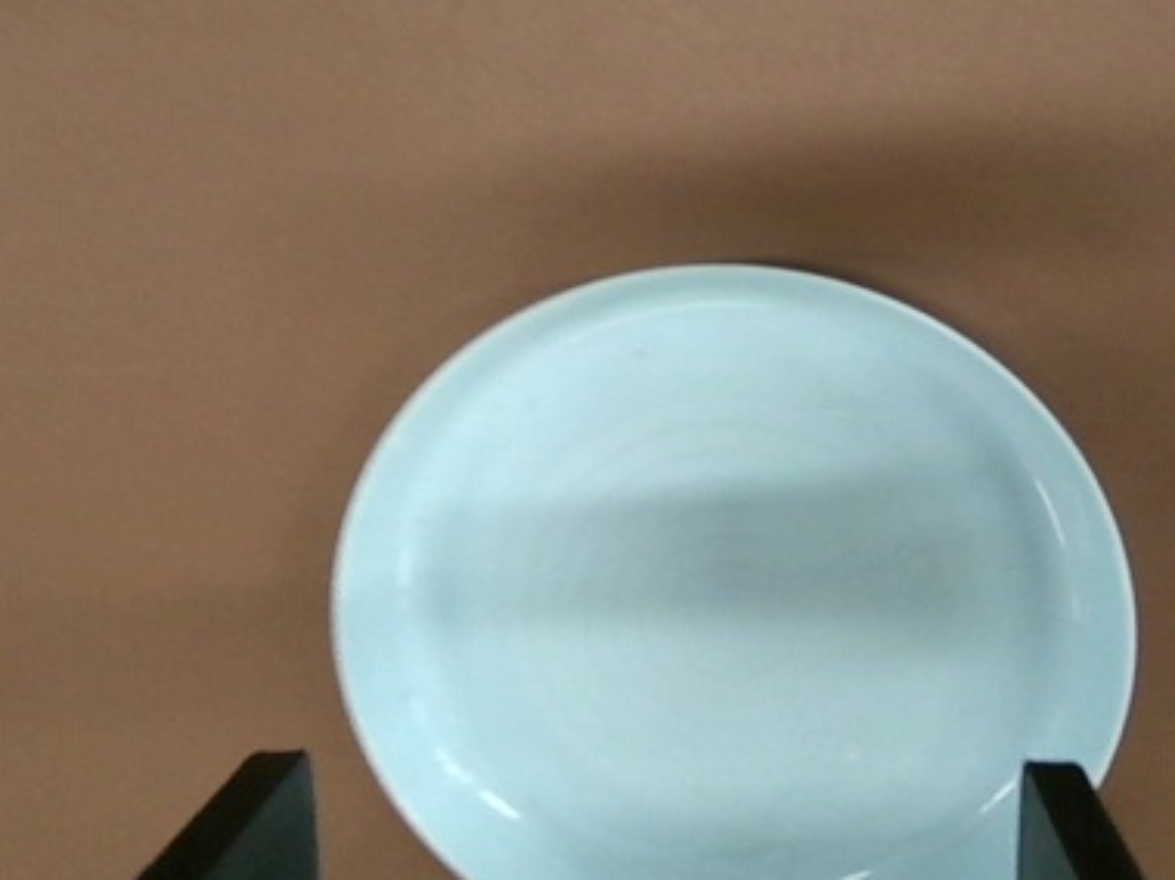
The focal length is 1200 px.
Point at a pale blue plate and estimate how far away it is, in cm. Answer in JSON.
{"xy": [736, 611], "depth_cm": 29.0}
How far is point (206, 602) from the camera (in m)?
0.303
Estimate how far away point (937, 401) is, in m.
0.270
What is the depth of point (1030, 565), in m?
0.278
